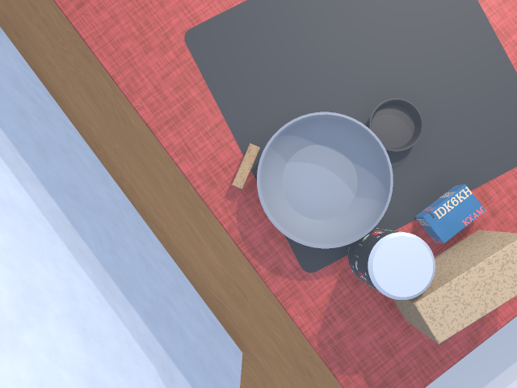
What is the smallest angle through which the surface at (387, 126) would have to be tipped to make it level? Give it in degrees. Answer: 0°
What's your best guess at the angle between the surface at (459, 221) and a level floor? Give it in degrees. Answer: 0°
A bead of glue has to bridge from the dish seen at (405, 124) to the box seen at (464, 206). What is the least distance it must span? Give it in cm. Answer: 8cm
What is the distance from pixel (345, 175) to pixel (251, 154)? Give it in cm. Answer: 13cm
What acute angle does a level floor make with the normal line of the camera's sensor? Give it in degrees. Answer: 88°
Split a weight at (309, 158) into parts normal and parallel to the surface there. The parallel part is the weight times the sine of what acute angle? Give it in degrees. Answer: 0°
